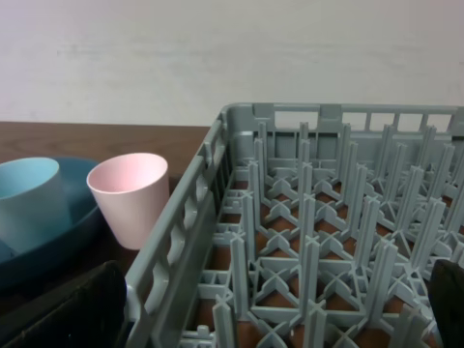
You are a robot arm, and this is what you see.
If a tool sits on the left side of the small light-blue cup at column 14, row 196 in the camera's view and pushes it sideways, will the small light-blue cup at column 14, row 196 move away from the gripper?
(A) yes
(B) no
B
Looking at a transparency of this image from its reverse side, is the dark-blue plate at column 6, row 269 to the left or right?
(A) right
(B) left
A
